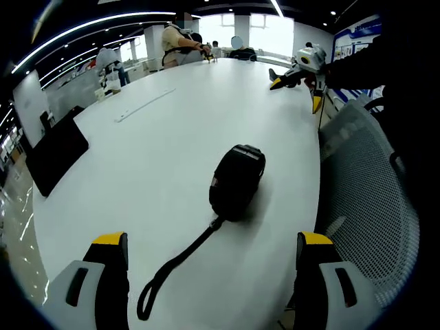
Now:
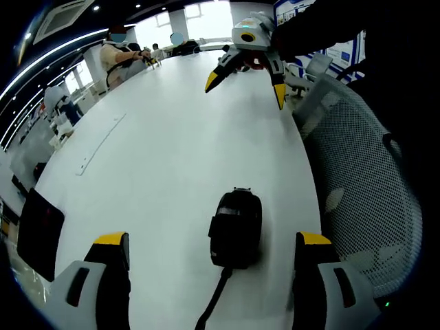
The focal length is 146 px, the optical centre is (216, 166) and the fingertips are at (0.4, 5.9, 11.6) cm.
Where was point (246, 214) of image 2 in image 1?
[252, 160]
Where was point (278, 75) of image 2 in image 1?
[319, 92]
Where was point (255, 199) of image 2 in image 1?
[262, 155]
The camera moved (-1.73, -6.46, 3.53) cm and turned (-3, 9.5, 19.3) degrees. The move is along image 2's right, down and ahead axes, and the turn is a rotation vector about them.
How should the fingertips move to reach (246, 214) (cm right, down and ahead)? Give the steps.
Same point in image 1: (252, 160)
Lens distortion: small
With the camera's turn undone = (252, 160) rotated by (3, -9.5, -19.3) degrees = (223, 145)
Shift in y = 145 - 214 = -69 px
Pixels from centre = 145 - 166 = -21 px
Depth = (focal length * move down - pixels from centre * move ahead) / shift = (146 * (-6.46) - (-21) * 3.53) / (-69) = (-943.16 - (-74.13)) / (-69) = -869.03 / (-69) = 12.6 cm
Right of the camera ≈ 2.7 cm
Down from the camera ≈ 4.3 cm
Offset = (right, down, depth) - fingertips = (2.7, 4.3, 12.6) - (0.4, 5.9, 11.6) = (2.3, -1.6, 1.0) cm
If I closed now, would that point be between the fingertips? maybe
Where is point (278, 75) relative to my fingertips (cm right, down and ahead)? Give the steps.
Same point in image 1: (319, 92)
Lens distortion: too large to triangulate
Estimated depth ≈ 21.1 cm
Right of the camera ≈ 11.4 cm
Down from the camera ≈ -16.6 cm
Offset = (right, down, depth) - fingertips = (11.4, -16.6, 21.1) - (0.4, 5.9, 11.6) = (11.0, -22.5, 9.5) cm
If I closed now, would that point be between the fingertips? no
